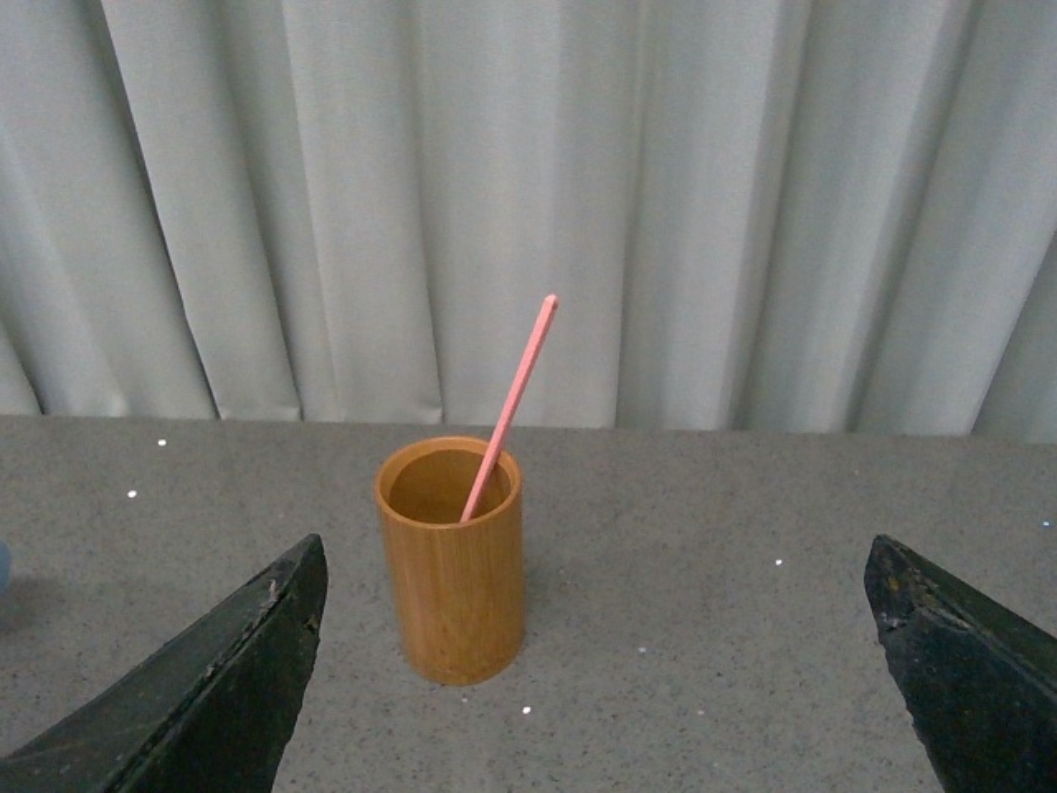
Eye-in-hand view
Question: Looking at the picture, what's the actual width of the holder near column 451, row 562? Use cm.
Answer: 7.7 centimeters.

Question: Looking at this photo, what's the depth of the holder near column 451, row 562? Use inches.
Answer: 13.6 inches.

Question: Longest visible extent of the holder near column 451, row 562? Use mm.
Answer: 148 millimeters.

